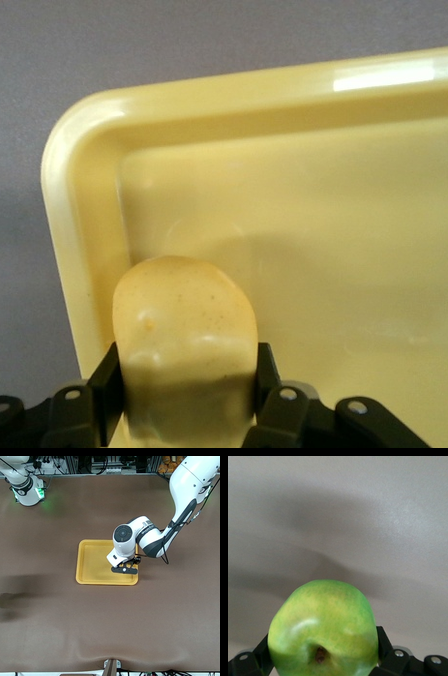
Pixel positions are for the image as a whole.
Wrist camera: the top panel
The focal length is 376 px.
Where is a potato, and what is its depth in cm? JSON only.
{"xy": [185, 353], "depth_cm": 11.8}
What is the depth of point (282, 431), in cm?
9.2
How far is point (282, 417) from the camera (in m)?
0.104
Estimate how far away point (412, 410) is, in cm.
20.8
